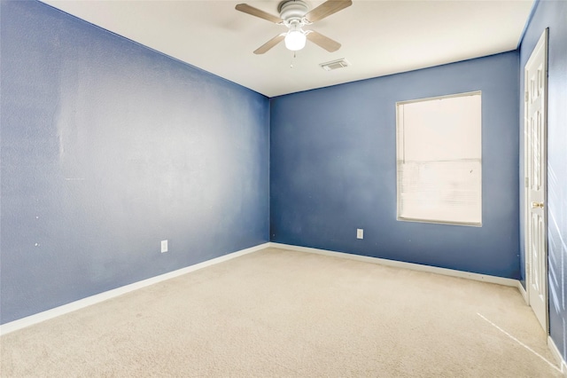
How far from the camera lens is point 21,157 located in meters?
2.26

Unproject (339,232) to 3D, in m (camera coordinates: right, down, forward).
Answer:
(0.82, 0.64, 4.34)

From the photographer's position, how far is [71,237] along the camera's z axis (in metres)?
2.55

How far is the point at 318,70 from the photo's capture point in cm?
375

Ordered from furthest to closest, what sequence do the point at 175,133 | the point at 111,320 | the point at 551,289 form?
the point at 175,133 → the point at 111,320 → the point at 551,289

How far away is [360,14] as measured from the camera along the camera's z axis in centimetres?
247

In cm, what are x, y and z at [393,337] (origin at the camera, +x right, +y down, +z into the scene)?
(77, 104, 209)

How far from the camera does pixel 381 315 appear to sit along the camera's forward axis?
244cm

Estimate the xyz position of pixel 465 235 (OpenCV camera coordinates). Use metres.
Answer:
(2.09, 0.53, 3.43)

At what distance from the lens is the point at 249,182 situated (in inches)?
182

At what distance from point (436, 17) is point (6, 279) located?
396 centimetres

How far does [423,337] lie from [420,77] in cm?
298

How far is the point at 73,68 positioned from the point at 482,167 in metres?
4.18

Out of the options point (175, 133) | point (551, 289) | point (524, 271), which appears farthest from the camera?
point (175, 133)

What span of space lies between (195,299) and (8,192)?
1.67 meters

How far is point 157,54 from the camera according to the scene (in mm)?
3242

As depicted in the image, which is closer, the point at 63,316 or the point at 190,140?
the point at 63,316

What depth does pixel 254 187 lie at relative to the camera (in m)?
4.72

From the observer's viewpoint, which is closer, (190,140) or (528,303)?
(528,303)

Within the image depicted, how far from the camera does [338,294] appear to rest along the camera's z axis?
2.91 m

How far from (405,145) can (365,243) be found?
4.65 ft

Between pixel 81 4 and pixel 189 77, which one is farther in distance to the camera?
pixel 189 77

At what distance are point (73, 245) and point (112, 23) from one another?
1.97 meters
